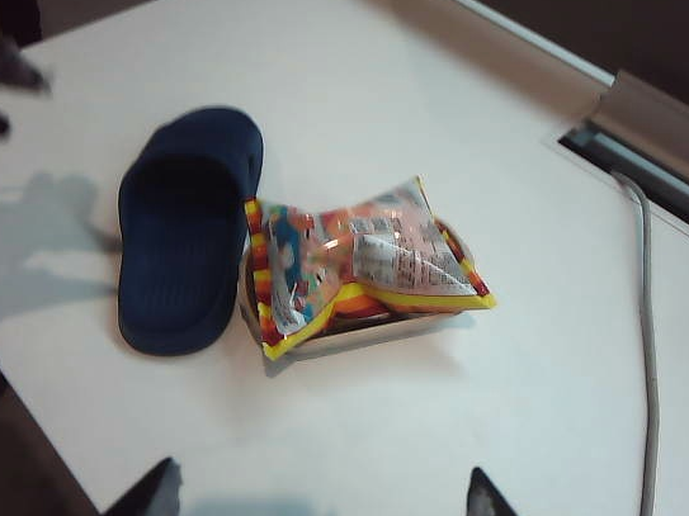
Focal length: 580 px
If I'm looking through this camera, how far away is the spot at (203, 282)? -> 48 centimetres
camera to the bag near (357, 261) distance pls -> 42 centimetres
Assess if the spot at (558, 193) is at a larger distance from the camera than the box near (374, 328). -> yep
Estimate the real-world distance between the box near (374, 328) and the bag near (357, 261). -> 6 centimetres
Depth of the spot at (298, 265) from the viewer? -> 40 centimetres
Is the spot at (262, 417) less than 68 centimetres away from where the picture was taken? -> yep
